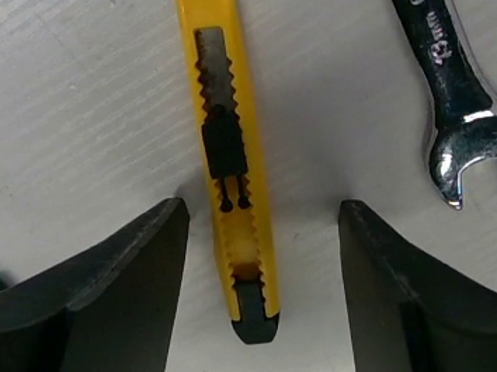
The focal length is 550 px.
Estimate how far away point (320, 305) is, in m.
0.161
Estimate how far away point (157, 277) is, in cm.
11.4
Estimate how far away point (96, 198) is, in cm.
14.6
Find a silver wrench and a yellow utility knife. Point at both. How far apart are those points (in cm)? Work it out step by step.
Silver wrench: pixel (478, 128), depth ≈ 13.5 cm
Yellow utility knife: pixel (207, 2), depth ≈ 12.2 cm
Gap across the image ≈ 7.1 cm
Depth gap = 13.5 − 12.2 = 1.3 cm
Distance = √(gap across the image² + depth gap²) = √(7.1² + 1.3²) = 7.2 cm
